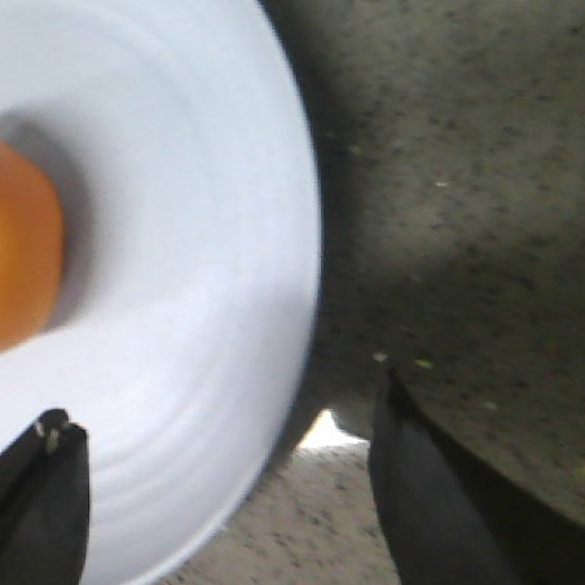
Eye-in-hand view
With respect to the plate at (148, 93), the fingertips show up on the right side of the frame.
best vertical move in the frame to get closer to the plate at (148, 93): up
